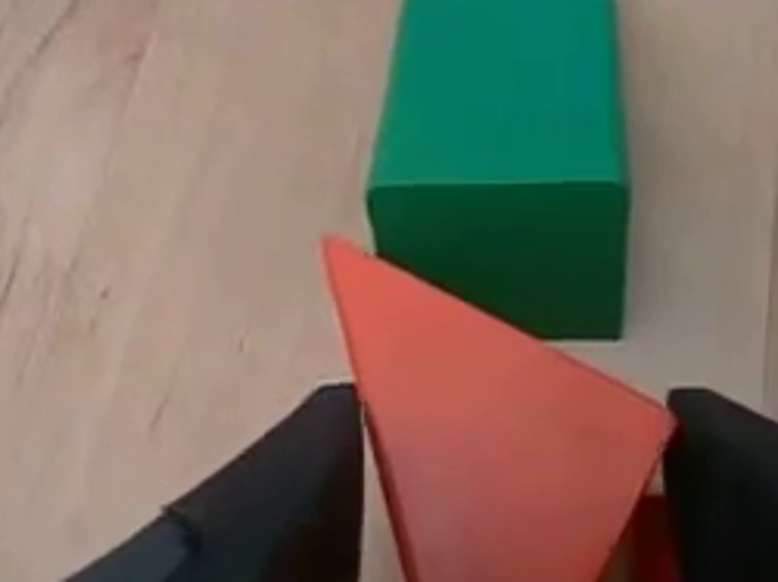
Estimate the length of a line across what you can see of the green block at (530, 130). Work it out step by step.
True span ≈ 2.8 cm
Endpoints: (378, 130), (623, 130)
Span in pixels = 623 − 378 = 245 px
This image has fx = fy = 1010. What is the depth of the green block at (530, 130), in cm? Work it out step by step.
Distance = focal length × true span / span in pixels = 1010 × 2.8 / 245 = 11.5 cm
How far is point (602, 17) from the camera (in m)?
0.129
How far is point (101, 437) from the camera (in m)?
0.132
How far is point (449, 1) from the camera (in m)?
0.135
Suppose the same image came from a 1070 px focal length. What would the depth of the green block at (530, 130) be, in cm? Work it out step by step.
Distance = focal length × true span / span in pixels = 1070 × 2.8 / 245 = 12.2 cm
